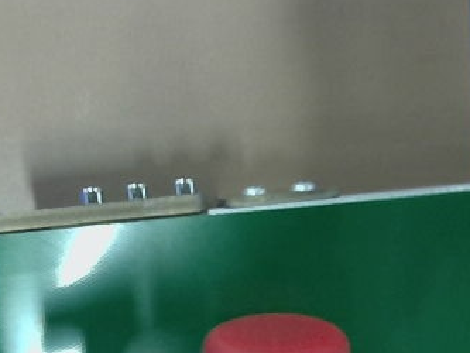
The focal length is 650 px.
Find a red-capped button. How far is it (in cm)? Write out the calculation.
Location: (288, 348)
Endpoints: (203, 348), (349, 348)
Size in the image = 349 - 203 = 146 px
Actual size ≈ 4.3 cm
Distance from the camera = focal length · actual size / size in the image = 650 · 4.3 / 146 = 19.1 cm
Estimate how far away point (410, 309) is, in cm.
19.6
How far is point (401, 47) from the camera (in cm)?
25.5
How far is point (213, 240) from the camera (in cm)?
19.6
